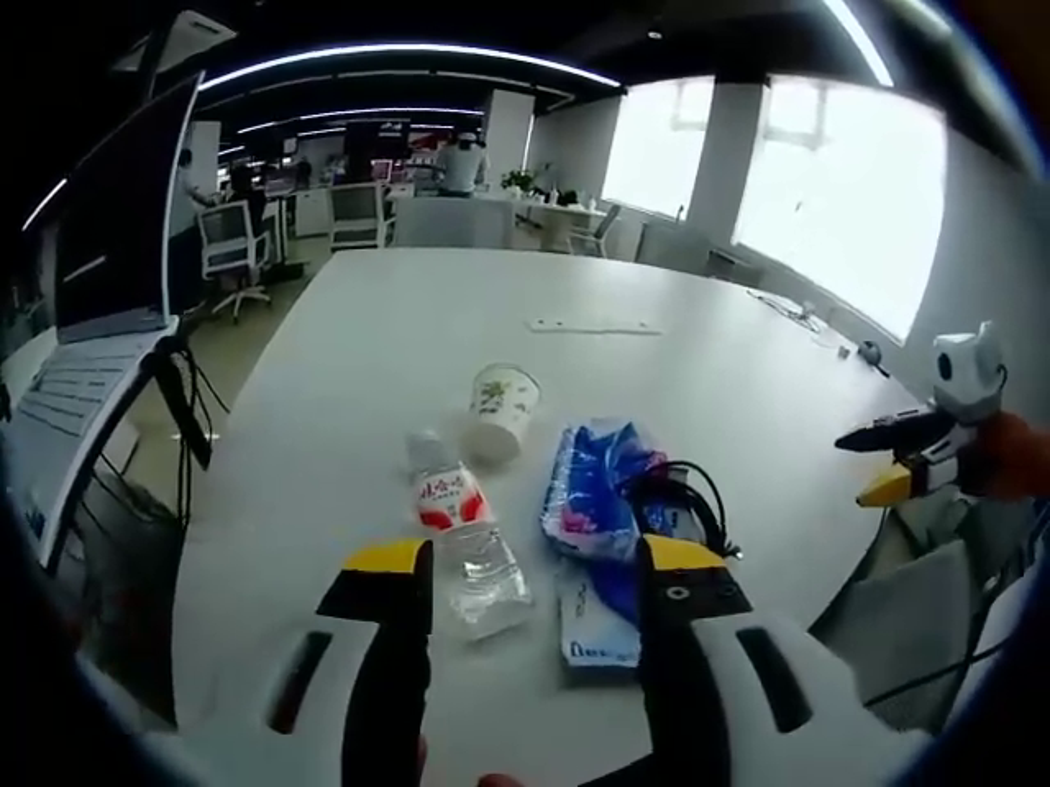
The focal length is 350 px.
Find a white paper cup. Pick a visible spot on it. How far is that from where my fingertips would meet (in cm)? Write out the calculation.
Where the fingertips would meet: pixel (528, 524), depth ~ 12.4 cm
White paper cup: pixel (504, 400), depth ~ 31.9 cm
Ahead = object depth - fingertip depth = 31.9 - 12.4 = 19.5 cm
Right of the fingertips ~ -2.6 cm
Down from the fingertips ~ -4.2 cm
Straight-line distance = sqrt(ahead**2 + right**2 + down**2) = sqrt(19.5**2 + (-2.6)**2 + (-4.2)**2) = 20.1 cm
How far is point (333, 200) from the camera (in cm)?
203.4
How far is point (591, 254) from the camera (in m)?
2.96
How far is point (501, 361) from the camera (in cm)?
48.8
